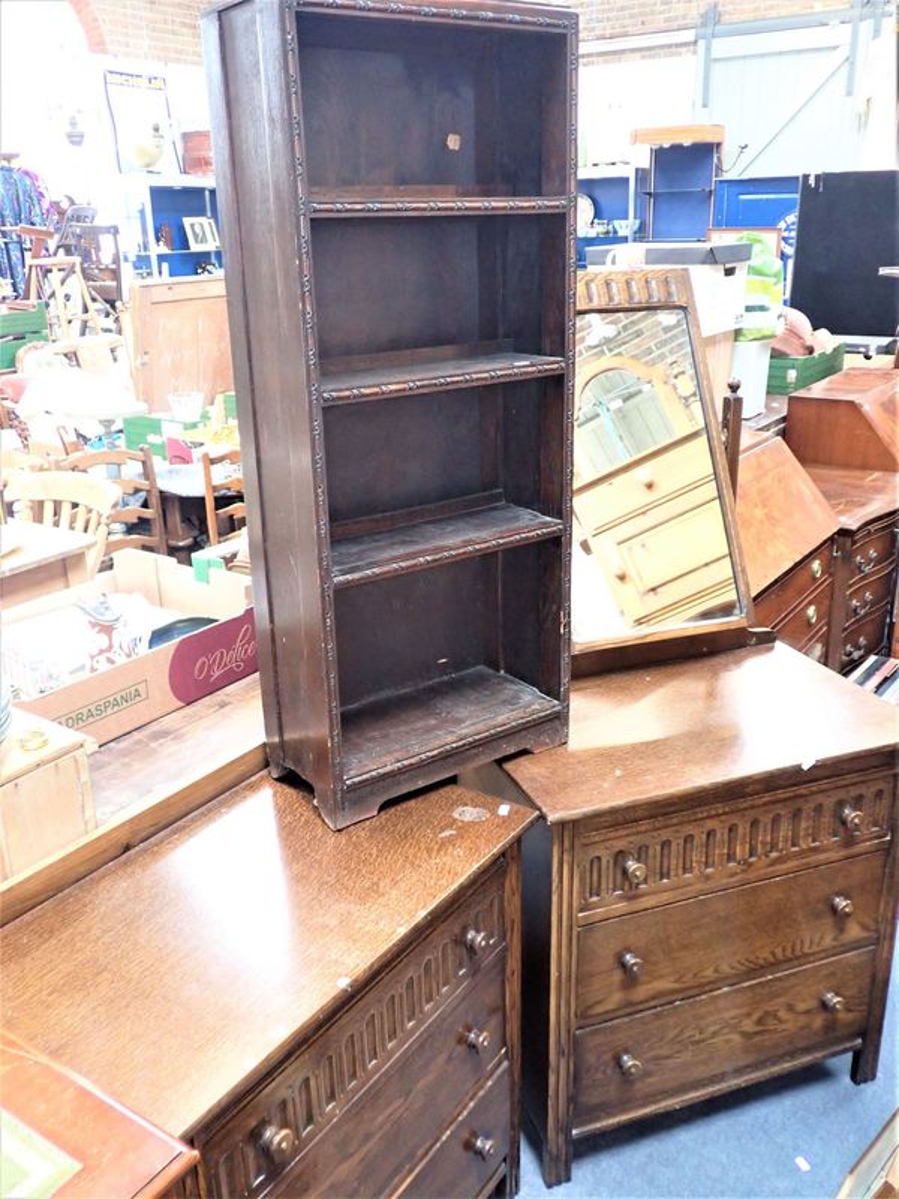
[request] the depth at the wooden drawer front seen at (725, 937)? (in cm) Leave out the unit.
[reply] 273
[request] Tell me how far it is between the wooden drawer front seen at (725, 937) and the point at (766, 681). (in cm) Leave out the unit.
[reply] 50
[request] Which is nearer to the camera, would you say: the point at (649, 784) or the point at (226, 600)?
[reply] point at (649, 784)
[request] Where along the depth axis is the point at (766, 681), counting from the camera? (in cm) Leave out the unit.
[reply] 289
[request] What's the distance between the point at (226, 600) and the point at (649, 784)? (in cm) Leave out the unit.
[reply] 100
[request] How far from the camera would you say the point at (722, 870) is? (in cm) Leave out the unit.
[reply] 268
